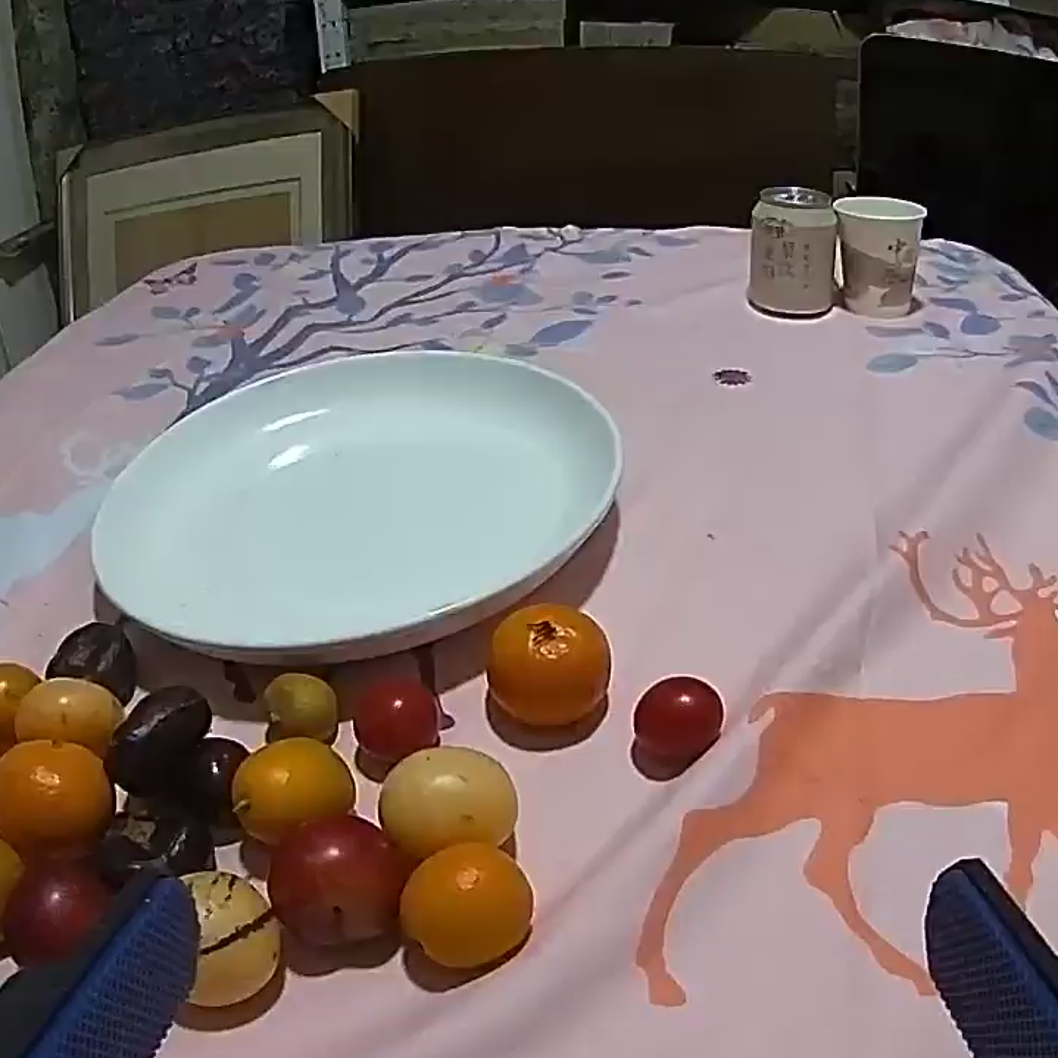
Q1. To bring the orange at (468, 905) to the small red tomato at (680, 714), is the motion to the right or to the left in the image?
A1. Right.

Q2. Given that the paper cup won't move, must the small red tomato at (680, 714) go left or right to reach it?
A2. Right.

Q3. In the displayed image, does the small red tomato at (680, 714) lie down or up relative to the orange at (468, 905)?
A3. Up.

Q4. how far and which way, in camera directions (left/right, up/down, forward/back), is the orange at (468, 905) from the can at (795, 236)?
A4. Left 193 mm, down 357 mm and back 363 mm.

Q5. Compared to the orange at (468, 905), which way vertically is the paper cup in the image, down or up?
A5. Up.

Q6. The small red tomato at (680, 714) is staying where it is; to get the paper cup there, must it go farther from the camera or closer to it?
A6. Closer.

